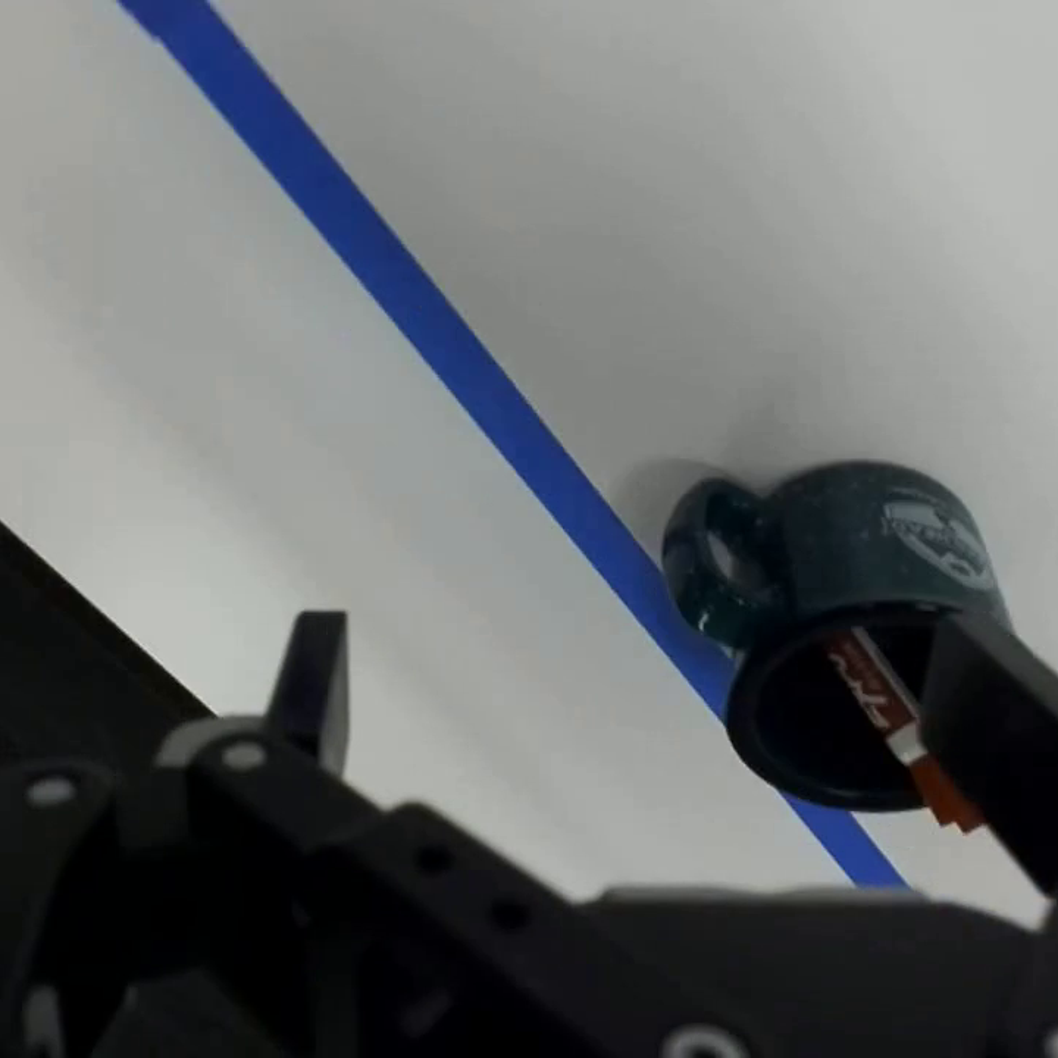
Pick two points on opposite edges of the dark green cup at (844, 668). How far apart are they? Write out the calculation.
True size ≈ 12.8 cm
Edge pixels: (819, 467), (863, 809)
Size in pixels = √((863 − 819)² + (809 − 467)²) = 345 px
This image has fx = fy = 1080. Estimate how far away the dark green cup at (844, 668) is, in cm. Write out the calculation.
Distance = focal length × true size ÷ size in pixels = 1080 × 12.8 ÷ 345 = 40.1 cm
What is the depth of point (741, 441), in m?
0.419
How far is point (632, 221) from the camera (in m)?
0.375
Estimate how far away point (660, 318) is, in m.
0.394
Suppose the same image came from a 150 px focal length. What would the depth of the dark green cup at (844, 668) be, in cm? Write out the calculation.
Distance = focal length × true size ÷ size in pixels = 150 × 12.8 ÷ 345 = 5.6 cm
